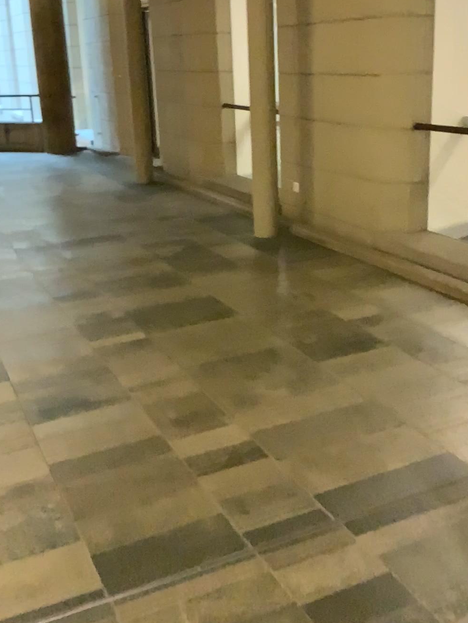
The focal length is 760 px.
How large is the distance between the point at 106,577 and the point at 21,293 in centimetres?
292

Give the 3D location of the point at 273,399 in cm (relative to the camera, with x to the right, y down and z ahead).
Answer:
(17, 38, 337)

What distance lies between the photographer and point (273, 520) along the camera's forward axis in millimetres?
2536

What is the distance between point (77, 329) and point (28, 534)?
1.87 m

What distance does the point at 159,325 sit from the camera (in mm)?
4258

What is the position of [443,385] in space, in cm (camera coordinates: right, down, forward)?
(94, 33, 343)

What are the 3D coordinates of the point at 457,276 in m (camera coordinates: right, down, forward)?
(1.39, -0.22, 4.67)

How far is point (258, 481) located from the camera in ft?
9.05

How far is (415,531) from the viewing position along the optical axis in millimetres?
2436

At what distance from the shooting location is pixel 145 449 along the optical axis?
302cm

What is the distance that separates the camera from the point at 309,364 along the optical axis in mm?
3700

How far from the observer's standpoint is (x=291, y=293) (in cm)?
466

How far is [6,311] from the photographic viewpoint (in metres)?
4.64

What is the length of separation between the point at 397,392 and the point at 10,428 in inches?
65.2

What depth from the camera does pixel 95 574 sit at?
233 centimetres
